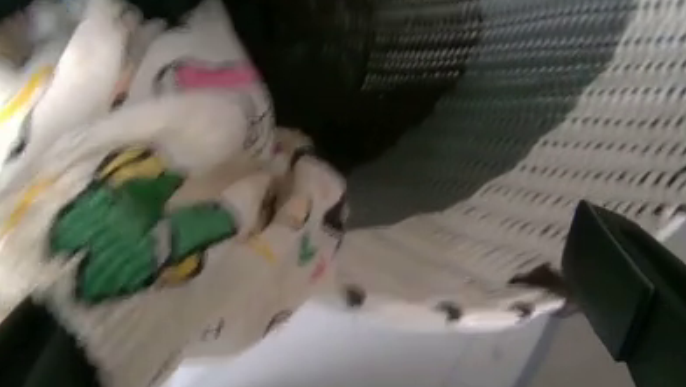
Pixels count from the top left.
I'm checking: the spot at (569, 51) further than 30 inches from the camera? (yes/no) No.
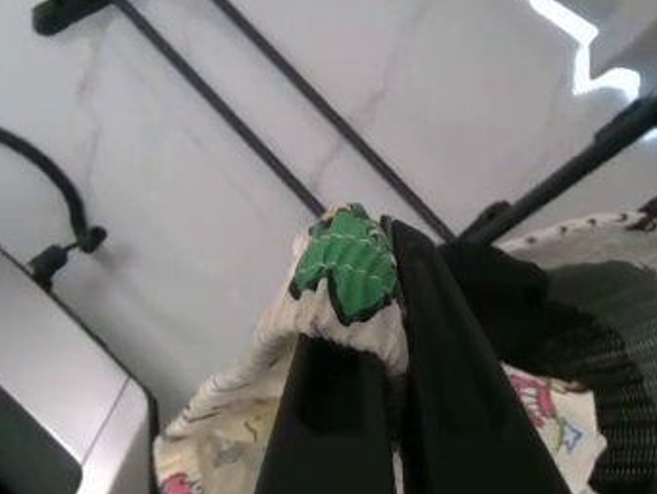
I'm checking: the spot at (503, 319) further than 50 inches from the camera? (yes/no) No.
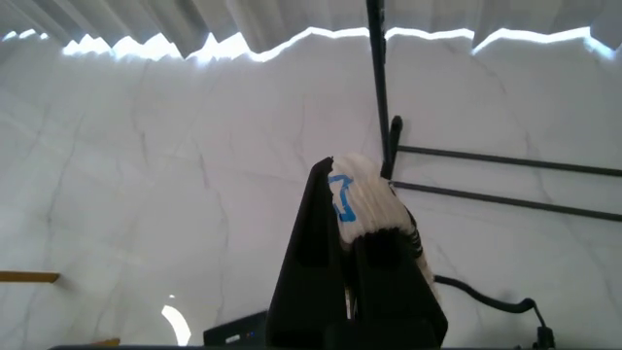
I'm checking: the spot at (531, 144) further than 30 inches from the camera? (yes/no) Yes.
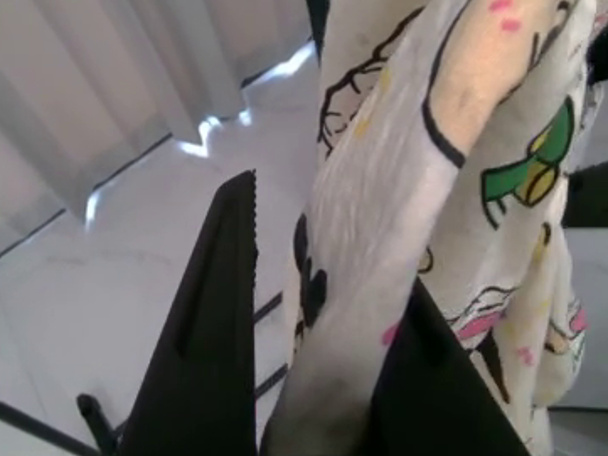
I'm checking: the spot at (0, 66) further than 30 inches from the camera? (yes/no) Yes.
